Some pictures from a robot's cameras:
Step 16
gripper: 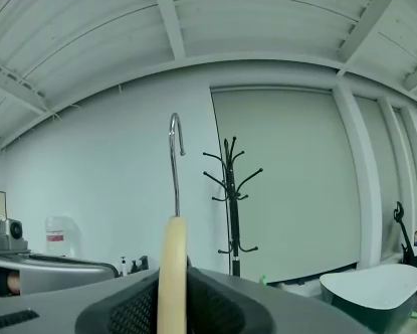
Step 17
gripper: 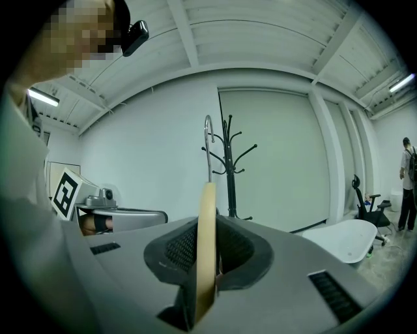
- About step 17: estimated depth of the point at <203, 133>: 1007 mm.
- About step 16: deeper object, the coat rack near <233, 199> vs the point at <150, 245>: The point at <150, 245>.
